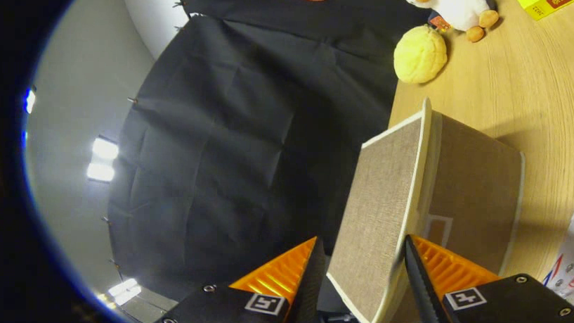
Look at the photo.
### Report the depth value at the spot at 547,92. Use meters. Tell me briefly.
Measured from the camera, the spot at 547,92 is 0.134m away.

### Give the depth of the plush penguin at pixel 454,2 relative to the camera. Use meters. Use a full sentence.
The camera is separated from the plush penguin at pixel 454,2 by 0.256m.

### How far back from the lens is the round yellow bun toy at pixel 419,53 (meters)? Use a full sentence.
Along the camera's viewing axis, the round yellow bun toy at pixel 419,53 is 0.403m out.

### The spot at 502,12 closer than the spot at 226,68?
Yes.

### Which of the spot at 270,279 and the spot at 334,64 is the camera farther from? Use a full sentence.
Between the spot at 334,64 and the spot at 270,279, the one that lies farther from the camera is the spot at 334,64.

